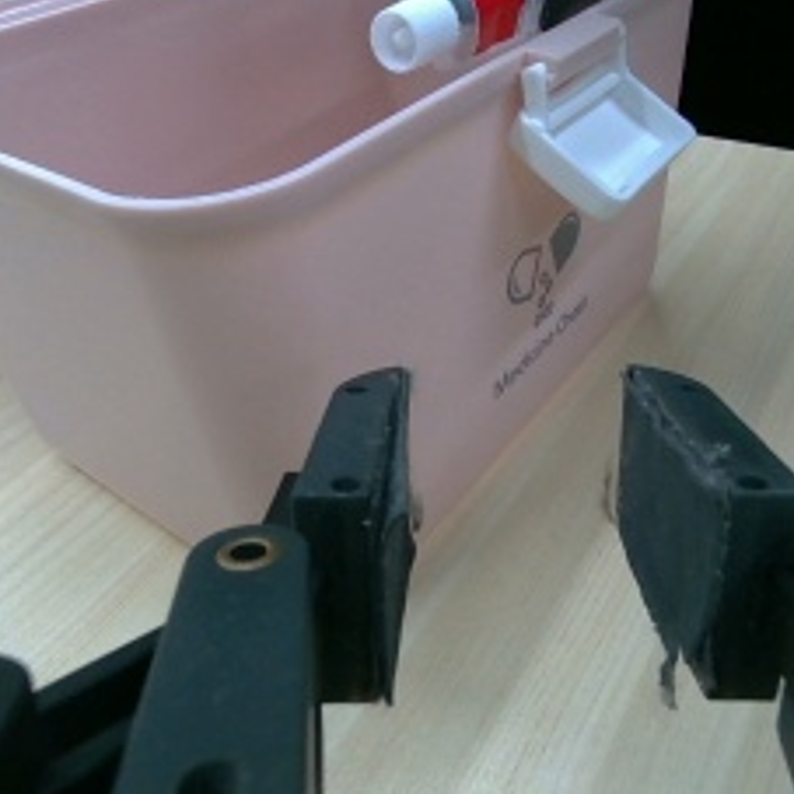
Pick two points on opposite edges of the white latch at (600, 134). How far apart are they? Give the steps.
True size ≈ 3.4 cm
Edge pixels: (551, 63), (639, 189)
Size in the image = √((639 − 551)² + (189 − 63)²) = 154 px
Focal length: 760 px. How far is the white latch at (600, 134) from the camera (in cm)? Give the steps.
Distance = focal length × true size ÷ size in the image = 760 × 3.4 ÷ 154 = 16.8 cm
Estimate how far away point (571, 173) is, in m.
0.17
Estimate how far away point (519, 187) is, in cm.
18.7
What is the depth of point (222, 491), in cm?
17.4
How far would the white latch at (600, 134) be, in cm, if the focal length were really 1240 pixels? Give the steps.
Distance = focal length × true size ÷ size in the image = 1240 × 3.4 ÷ 154 = 27.4 cm
